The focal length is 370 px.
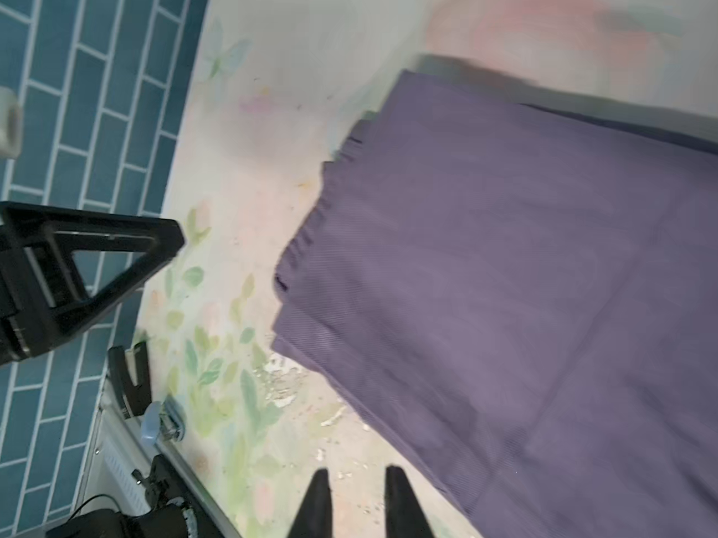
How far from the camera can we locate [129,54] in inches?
20.64

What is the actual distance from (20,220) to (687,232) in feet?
1.131

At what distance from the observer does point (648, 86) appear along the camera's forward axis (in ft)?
0.775

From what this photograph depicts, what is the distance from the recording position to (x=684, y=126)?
0.738ft

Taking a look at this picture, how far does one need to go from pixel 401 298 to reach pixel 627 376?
0.480ft

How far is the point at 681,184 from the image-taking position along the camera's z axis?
0.719 feet

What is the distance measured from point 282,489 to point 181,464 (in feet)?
0.649

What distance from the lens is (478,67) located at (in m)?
0.300

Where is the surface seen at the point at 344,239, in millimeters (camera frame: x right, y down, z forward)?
(-12, -22, 310)

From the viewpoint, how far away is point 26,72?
451 millimetres

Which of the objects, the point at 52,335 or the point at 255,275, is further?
the point at 255,275

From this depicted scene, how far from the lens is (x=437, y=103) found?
0.961 ft

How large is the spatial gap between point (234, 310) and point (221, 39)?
34.9 centimetres

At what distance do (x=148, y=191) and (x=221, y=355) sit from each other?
1.011 feet

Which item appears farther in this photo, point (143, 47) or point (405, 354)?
point (143, 47)

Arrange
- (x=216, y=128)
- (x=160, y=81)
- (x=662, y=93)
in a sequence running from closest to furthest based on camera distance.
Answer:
(x=662, y=93)
(x=216, y=128)
(x=160, y=81)

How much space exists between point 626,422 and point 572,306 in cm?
6.9

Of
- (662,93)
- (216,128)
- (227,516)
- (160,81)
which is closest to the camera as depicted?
(662,93)

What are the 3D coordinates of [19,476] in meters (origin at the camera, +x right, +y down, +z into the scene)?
(-0.544, 0.311, 0.584)

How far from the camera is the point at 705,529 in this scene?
20.4 centimetres

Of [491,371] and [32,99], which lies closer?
[491,371]

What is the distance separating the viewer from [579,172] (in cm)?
24.3

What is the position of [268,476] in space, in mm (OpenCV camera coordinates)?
(-97, 208, 398)
